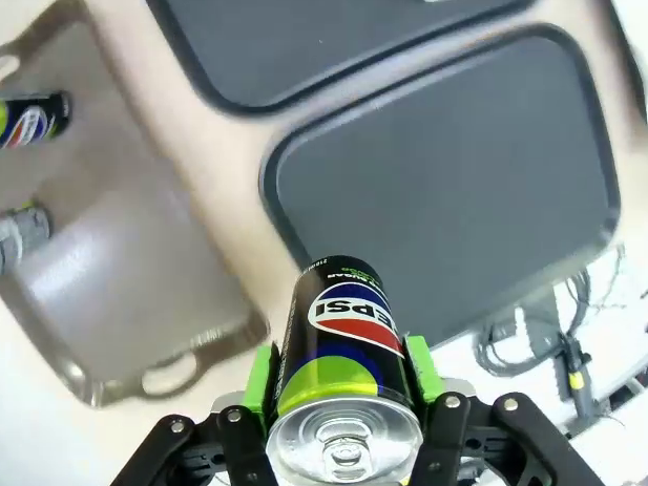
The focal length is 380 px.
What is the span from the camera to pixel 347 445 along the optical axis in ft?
0.319

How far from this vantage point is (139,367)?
384mm

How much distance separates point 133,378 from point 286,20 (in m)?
0.405

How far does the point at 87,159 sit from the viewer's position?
0.303 m

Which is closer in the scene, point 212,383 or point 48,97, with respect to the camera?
point 48,97

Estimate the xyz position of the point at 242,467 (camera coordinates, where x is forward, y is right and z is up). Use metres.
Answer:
(0.081, -0.020, -0.055)

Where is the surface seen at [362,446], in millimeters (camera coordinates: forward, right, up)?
(97, 11, -57)

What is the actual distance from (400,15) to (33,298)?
1.578 ft

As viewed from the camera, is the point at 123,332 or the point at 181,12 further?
the point at 123,332

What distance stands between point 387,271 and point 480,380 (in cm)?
39.2

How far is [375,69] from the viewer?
29.0cm

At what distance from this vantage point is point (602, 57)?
28.4 cm

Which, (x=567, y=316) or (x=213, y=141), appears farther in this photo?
(x=567, y=316)

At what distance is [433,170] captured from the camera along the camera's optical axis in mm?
323

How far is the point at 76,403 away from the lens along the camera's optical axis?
16.10 inches

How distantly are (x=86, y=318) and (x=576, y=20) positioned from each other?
1.974ft

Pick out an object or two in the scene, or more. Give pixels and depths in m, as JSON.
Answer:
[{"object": "Pepsi can", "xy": [343, 357], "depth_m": 0.110}]

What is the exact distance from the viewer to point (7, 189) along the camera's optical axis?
0.305m
